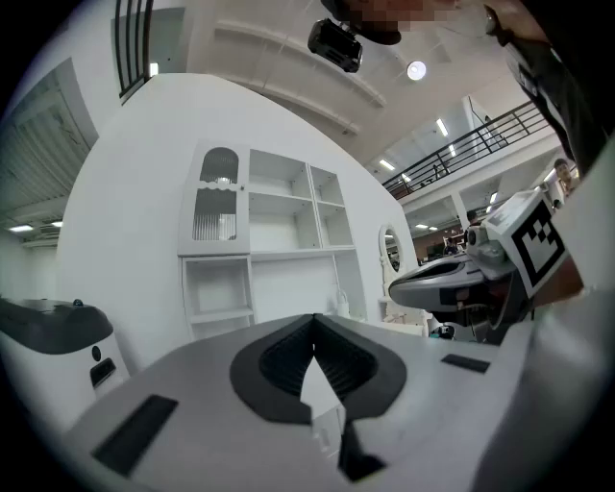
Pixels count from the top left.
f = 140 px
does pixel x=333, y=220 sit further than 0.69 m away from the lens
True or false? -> true
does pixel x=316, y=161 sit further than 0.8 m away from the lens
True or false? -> true
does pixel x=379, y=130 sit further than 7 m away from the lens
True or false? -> false
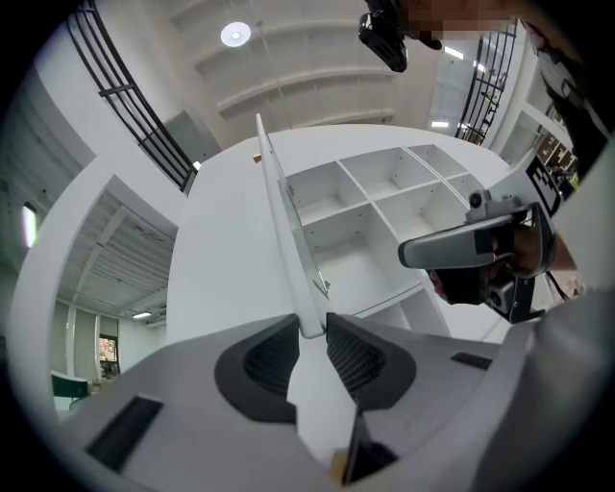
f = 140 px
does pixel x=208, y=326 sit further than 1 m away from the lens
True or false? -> false
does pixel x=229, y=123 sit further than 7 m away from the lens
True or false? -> false
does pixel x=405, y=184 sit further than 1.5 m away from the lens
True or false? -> false
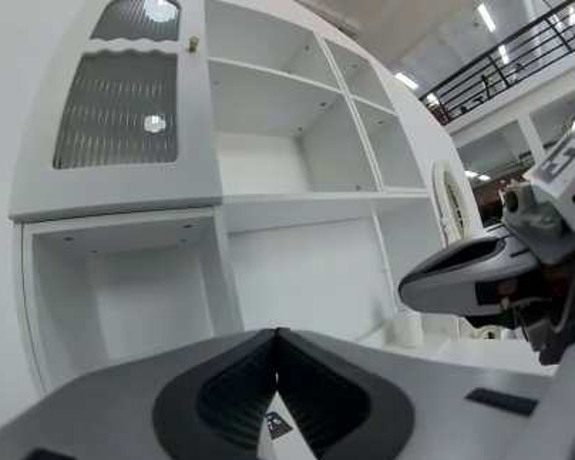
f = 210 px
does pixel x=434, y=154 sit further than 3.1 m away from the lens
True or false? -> false
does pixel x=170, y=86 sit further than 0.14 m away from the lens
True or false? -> true
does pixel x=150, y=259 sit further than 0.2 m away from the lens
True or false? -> true
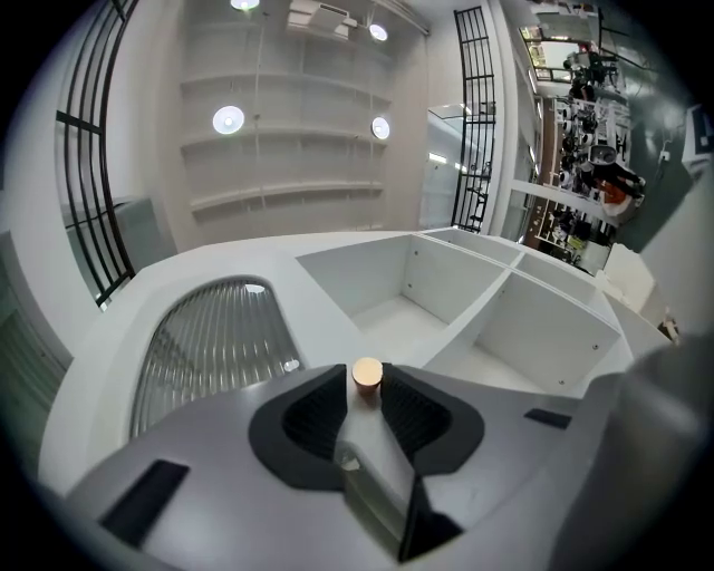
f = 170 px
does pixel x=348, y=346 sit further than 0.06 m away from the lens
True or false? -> true
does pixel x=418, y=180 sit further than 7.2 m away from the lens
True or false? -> false
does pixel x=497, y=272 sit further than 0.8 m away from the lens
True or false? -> false
